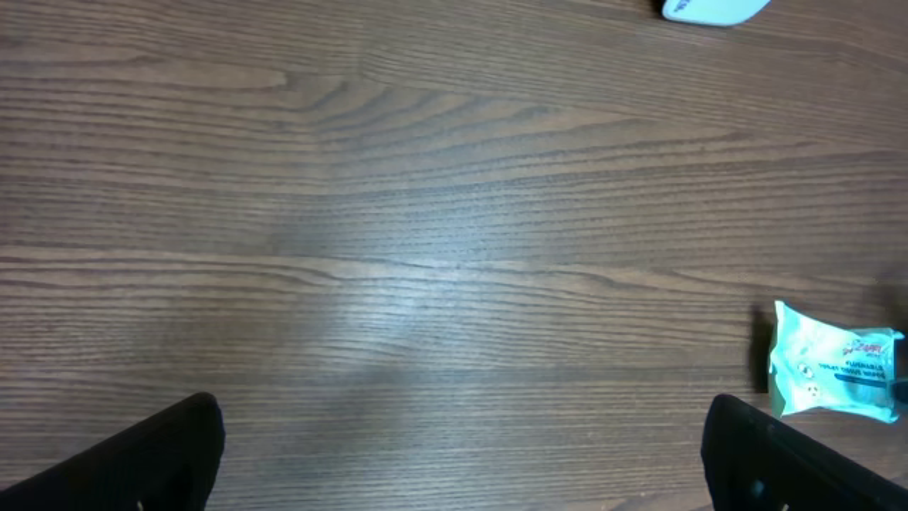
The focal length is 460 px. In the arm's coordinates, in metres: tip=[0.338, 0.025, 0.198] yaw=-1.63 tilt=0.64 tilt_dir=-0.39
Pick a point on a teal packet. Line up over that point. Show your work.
Teal packet: pixel (830, 361)
Spot straight below the gripper: (377, 356)
Error right in the image ~ 0.355 m
Error up in the image ~ -0.006 m
Image right, in the arm's axes = (cos(yaw), sin(yaw)) = (cos(-1.63), sin(-1.63)) = (-0.059, -0.998)
Image up, in the arm's axes = (-sin(yaw), cos(yaw)) = (0.998, -0.059)
Move = error right * image right + error up * image up = 0.355 * (-0.059, -0.998) + (-0.006) * (0.998, -0.059) = (-0.027, -0.354) m
New position = tip + move = (0.338, 0.025) + (-0.027, -0.354) = (0.311, -0.329) m
Distance to move = sqrt((-0.027)**2 + (-0.354)**2) = 0.355 m
Lined up already (within 0.02 m)? 0.355 >= 0.02, so no
